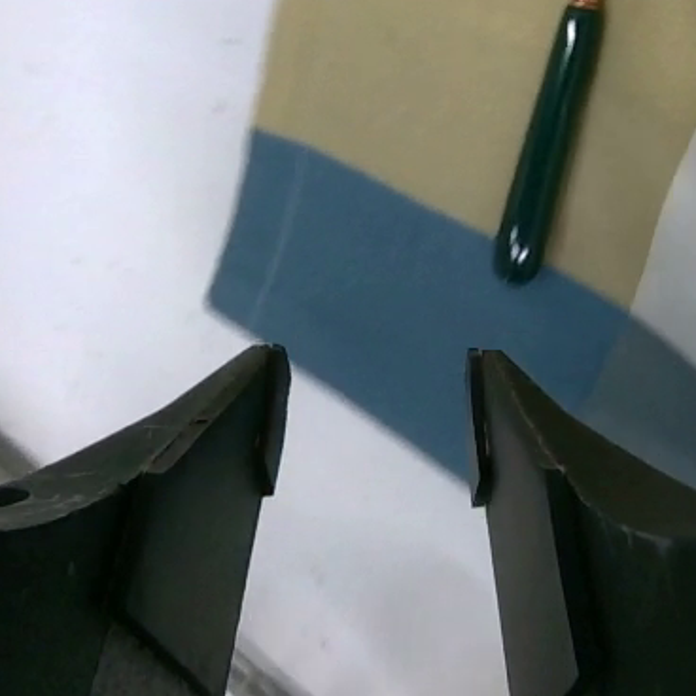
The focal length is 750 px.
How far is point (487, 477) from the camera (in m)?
0.131
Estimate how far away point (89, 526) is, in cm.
6.5
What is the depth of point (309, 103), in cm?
25.3
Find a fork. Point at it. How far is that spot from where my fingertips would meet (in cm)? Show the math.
Where the fingertips would meet: at (373, 364), depth ~ 14.9 cm
Fork: at (547, 161), depth ~ 20.9 cm
Ahead = object depth - fingertip depth = 20.9 - 14.9 = 6.0 cm
Right of the fingertips ~ 4.6 cm
Down from the fingertips ~ -4.9 cm
Distance = sqrt(ahead**2 + right**2 + down**2) = sqrt(6.0**2 + 4.6**2 + (-4.9)**2) = 9.0 cm
